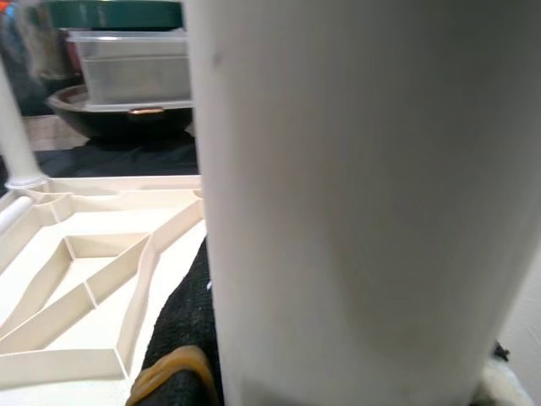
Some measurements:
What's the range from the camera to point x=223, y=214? 6.0 cm
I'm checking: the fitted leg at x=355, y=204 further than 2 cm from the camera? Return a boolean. True
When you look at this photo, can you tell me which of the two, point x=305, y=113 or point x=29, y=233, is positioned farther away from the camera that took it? Point x=29, y=233
